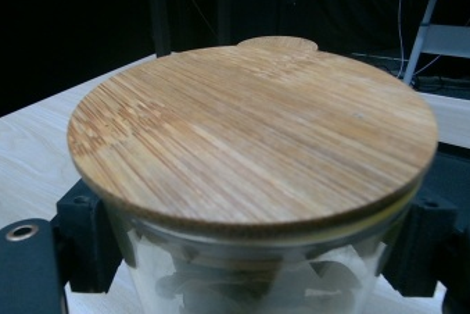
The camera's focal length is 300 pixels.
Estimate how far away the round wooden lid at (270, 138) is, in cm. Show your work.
Actual span ≈ 7.4 cm
Endpoints: (68, 138), (436, 138)
Apparent span = 436 − 68 = 368 px
Depth = focal length × actual span / apparent span = 300 × 7.4 / 368 = 6.0 cm
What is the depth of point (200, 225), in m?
0.046
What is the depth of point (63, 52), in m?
1.078
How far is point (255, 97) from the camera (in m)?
0.076
